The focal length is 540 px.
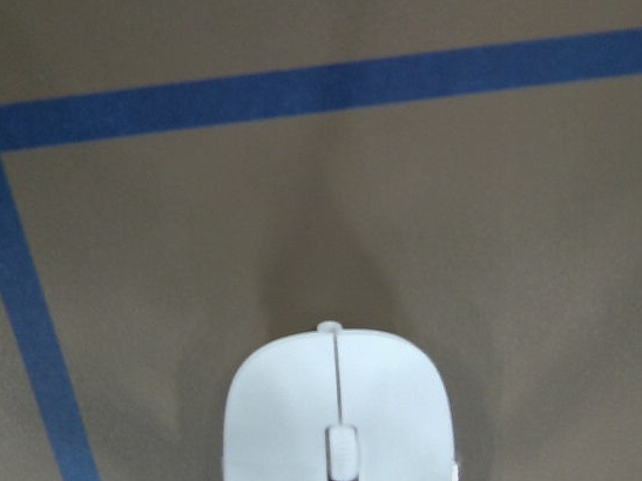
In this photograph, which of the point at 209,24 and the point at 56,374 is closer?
the point at 209,24

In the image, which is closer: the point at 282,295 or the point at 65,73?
the point at 65,73

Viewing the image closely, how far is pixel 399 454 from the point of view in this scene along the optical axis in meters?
0.128

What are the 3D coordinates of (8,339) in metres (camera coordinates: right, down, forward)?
(-0.078, 0.025, 0.134)

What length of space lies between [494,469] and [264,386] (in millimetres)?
85

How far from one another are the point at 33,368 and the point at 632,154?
159 mm

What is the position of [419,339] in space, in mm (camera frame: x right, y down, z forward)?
(26, 27, 147)

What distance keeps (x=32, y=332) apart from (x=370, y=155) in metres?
0.094

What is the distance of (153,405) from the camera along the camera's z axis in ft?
0.475

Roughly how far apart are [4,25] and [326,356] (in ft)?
0.322

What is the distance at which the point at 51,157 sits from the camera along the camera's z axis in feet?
0.394

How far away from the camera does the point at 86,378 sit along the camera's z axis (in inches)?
5.51

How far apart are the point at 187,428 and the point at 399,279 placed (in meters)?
0.071

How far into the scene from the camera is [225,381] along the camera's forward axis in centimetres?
14.5

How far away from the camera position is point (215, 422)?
14.9cm

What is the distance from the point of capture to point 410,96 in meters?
0.125

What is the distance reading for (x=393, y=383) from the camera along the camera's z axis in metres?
0.127

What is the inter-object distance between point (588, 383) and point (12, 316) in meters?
0.156

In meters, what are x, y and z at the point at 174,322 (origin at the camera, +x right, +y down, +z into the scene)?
(-0.037, 0.021, 0.137)

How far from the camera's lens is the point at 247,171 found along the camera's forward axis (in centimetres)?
12.6
